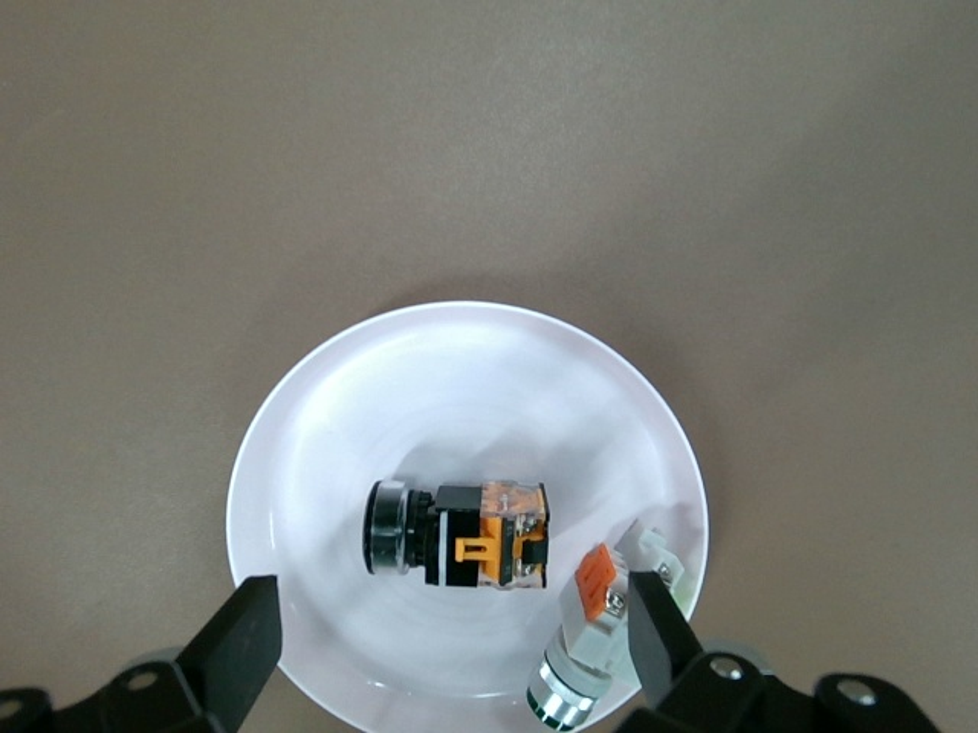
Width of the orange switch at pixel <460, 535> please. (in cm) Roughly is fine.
4 cm
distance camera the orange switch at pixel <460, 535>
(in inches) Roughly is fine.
8 in
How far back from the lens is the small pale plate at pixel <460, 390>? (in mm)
234 mm
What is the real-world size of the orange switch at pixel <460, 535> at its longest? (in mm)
66 mm
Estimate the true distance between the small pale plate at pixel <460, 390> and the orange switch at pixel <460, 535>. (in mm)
56 mm
